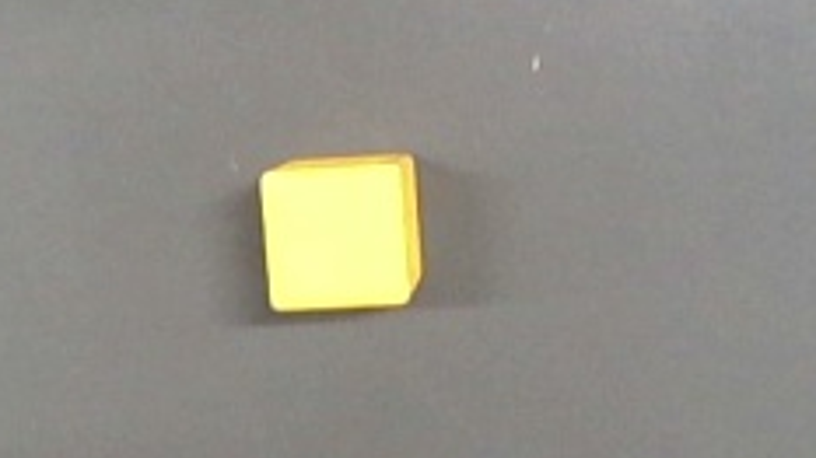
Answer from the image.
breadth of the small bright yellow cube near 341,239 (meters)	0.054
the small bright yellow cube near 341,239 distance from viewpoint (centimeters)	48.0
